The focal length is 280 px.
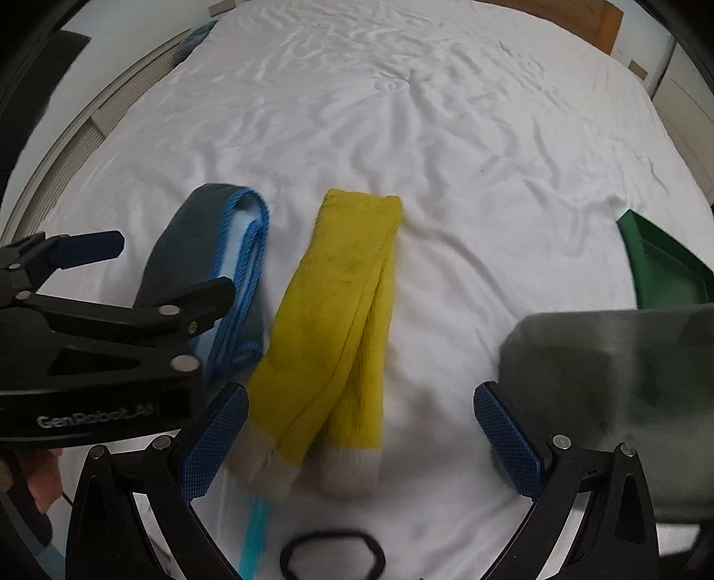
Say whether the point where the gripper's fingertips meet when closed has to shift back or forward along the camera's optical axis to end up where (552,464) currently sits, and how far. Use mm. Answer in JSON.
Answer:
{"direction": "back", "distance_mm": 74}

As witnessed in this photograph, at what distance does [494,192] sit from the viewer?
203mm

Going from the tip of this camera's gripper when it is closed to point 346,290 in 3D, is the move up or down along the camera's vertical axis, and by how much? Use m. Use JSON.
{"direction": "up", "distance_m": 0.044}

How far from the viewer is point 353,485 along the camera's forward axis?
13.8 centimetres

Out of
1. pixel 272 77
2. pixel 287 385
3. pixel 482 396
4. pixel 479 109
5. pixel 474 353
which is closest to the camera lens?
pixel 482 396

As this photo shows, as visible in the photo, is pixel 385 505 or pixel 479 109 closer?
pixel 385 505

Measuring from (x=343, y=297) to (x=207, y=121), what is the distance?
0.350m

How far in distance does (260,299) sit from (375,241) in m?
0.085

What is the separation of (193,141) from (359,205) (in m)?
0.270

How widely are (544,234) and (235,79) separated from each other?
52.3 cm

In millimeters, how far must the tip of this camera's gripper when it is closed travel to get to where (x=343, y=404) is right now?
21

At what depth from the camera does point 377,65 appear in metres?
0.304

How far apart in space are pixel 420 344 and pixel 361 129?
218 millimetres

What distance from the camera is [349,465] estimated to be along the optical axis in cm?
13.7

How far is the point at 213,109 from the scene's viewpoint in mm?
300

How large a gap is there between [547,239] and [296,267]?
20.4 centimetres

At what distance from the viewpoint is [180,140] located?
278 mm

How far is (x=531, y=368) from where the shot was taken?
0.455ft

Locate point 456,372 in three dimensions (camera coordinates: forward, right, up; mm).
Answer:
(163, 64, -43)

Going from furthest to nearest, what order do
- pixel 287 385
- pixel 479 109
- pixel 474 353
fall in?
1. pixel 479 109
2. pixel 474 353
3. pixel 287 385

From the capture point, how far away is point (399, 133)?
0.237 metres

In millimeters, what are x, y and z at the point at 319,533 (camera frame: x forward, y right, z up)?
(135, -22, -149)

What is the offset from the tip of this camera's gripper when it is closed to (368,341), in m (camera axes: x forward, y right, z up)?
(0.019, 0.007, 0.016)

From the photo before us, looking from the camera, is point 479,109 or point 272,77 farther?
point 272,77

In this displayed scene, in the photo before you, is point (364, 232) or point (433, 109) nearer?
point (364, 232)

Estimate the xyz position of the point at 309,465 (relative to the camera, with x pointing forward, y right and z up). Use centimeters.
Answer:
(15.1, -2.7, -9.9)

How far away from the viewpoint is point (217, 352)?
0.466 ft
